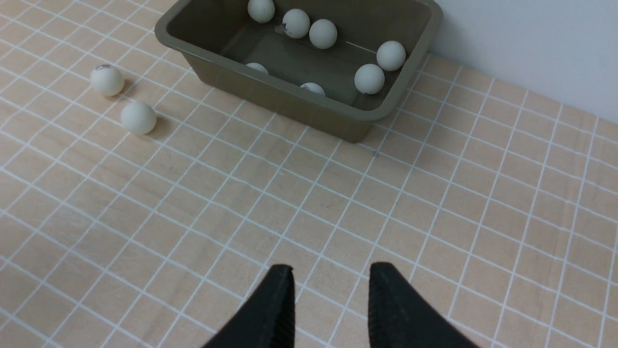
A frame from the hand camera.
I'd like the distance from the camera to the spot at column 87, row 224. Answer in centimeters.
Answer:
49.9 cm.
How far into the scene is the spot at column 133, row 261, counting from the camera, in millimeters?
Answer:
476 mm.
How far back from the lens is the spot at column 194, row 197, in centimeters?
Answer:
51.7 cm.
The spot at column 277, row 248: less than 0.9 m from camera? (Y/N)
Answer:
Y.
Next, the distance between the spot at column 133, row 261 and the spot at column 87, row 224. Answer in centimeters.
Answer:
7.6 cm.
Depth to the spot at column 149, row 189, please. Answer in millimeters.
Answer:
523 mm.
